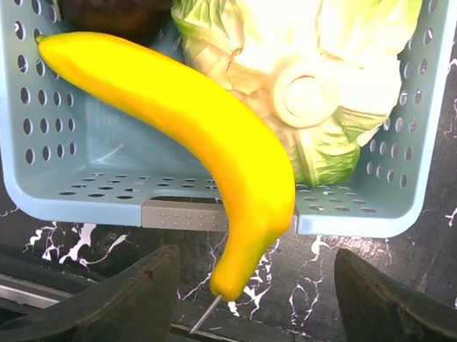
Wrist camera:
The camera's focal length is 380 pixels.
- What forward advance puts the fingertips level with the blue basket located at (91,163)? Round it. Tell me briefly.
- Approximately 0.11 meters.
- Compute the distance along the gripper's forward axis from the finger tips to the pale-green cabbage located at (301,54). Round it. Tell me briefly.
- Still 0.09 meters.
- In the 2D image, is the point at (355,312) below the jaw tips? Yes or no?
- Yes.
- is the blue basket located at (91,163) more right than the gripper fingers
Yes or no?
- No.
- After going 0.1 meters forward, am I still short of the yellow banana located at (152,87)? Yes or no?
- No.
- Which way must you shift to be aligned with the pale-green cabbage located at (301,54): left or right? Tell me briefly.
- Right, as far as I can tell.
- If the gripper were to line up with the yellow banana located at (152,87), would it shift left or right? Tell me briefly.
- From what I can see, left.
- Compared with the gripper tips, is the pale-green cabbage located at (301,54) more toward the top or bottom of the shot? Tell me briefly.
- The pale-green cabbage located at (301,54) is closer to the top edge than the gripper tips.
